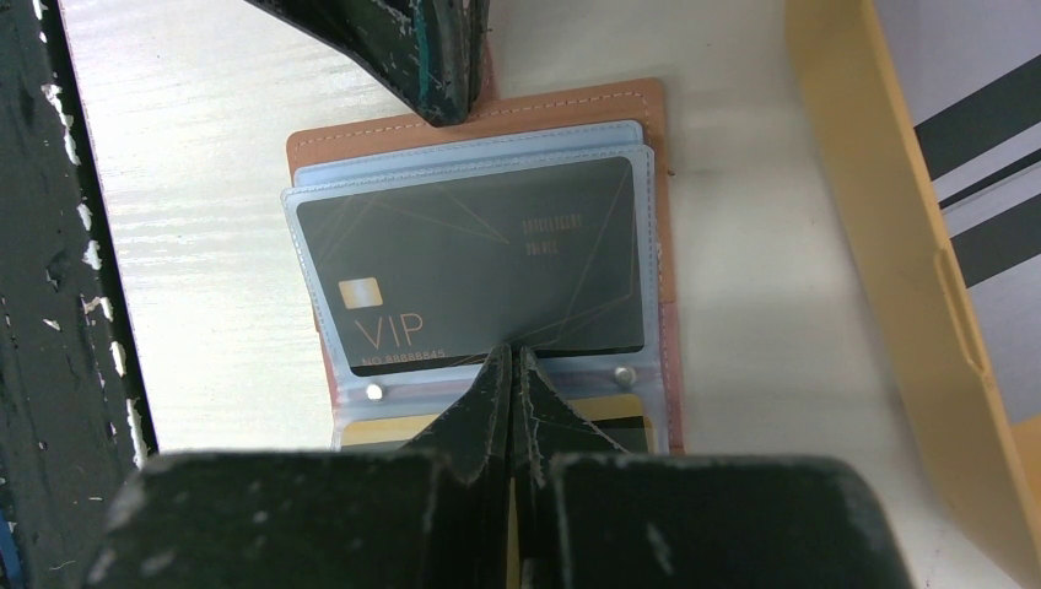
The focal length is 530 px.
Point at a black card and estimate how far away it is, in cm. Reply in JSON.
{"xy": [468, 264], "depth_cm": 13.9}
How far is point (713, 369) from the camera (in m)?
0.148
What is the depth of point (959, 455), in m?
0.117
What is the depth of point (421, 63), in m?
0.113
